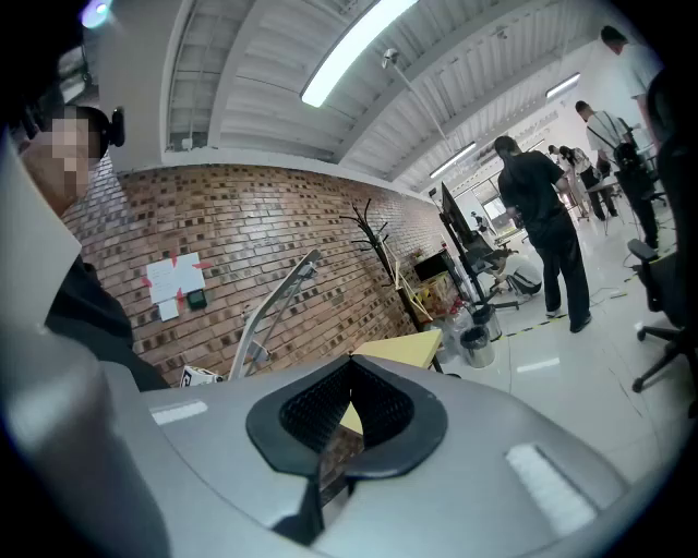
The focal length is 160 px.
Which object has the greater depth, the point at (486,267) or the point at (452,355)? the point at (486,267)
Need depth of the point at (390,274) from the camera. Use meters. roughly 1.25 m
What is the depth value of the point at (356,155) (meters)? roughly 2.15 m
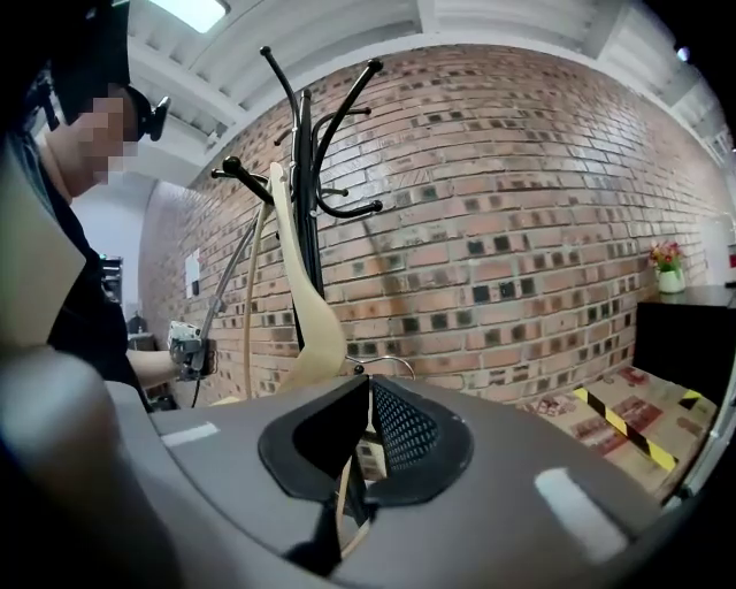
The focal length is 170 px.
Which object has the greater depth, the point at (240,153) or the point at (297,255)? the point at (240,153)
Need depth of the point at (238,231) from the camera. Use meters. roughly 0.69 m
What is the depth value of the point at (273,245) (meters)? roughly 0.62 m
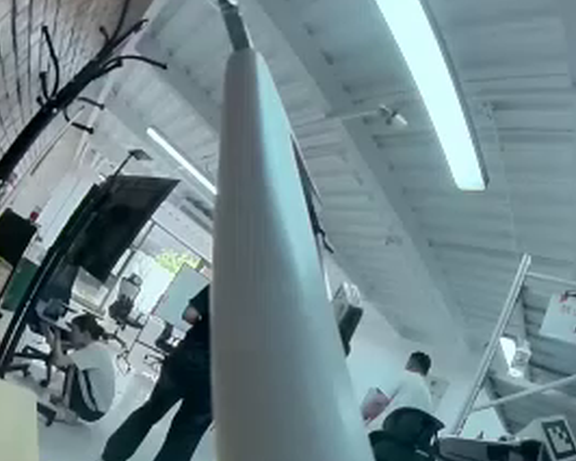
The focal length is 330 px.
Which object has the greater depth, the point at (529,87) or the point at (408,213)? the point at (408,213)
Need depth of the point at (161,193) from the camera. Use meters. roughly 1.92 m
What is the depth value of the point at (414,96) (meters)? roughly 1.92 m
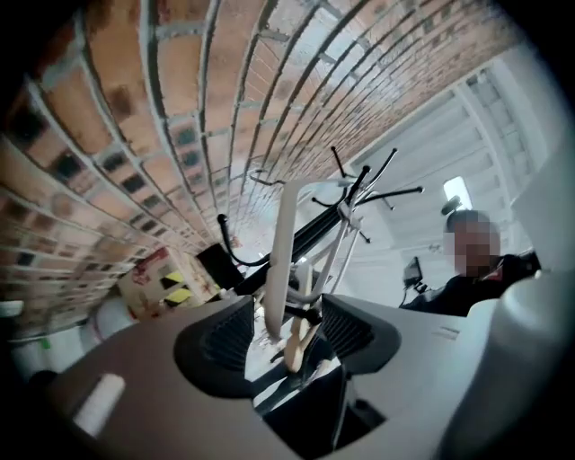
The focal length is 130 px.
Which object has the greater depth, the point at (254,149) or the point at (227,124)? the point at (254,149)
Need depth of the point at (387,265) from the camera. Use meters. roughly 1.98 m
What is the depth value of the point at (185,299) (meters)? roughly 0.43 m
